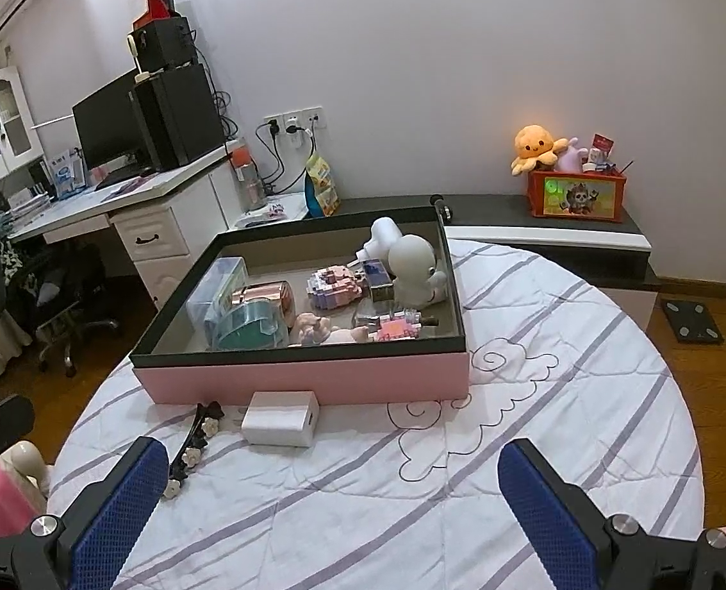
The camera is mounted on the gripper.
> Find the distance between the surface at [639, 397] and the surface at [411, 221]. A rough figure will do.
12 inches
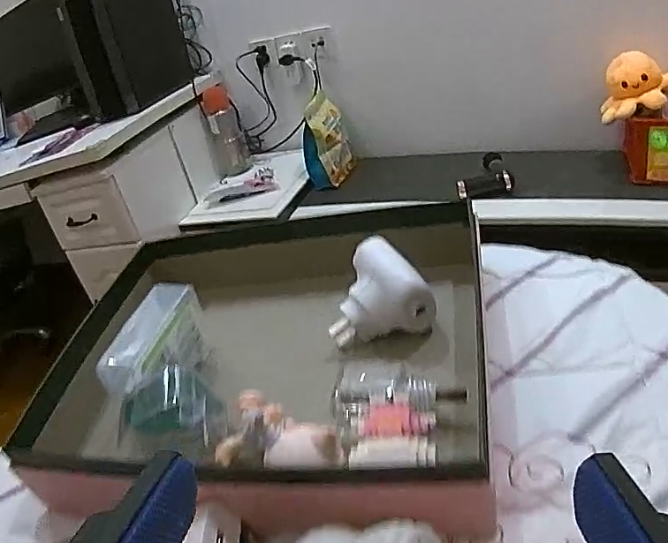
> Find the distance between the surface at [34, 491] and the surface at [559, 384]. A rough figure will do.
13 inches
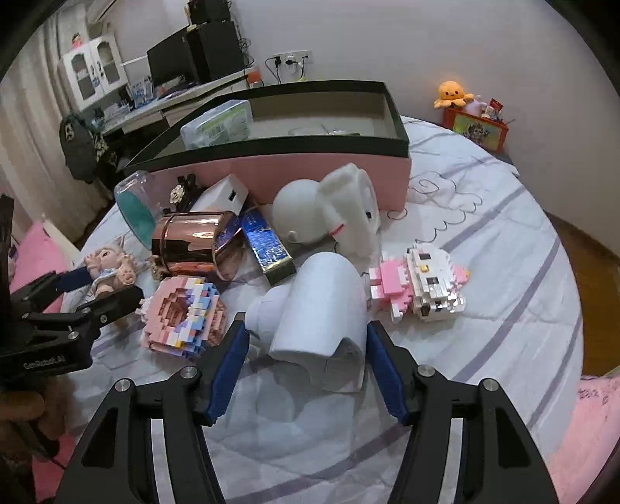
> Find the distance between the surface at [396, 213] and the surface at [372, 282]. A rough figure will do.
3 inches
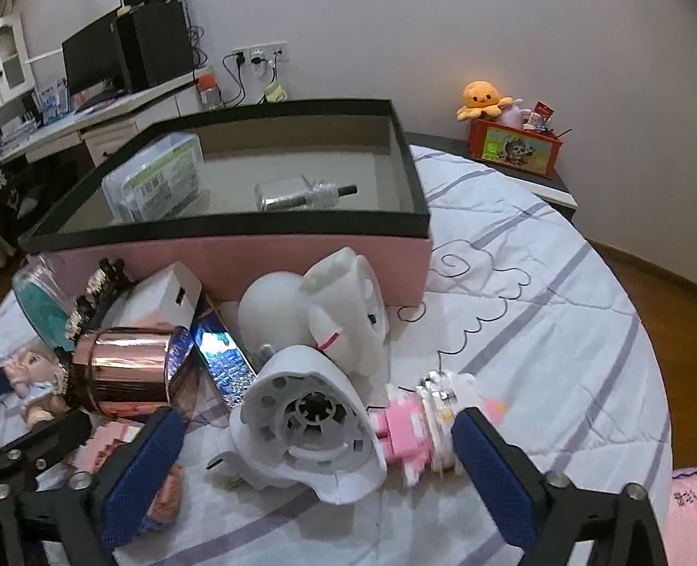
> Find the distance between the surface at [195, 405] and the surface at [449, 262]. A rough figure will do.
7 inches
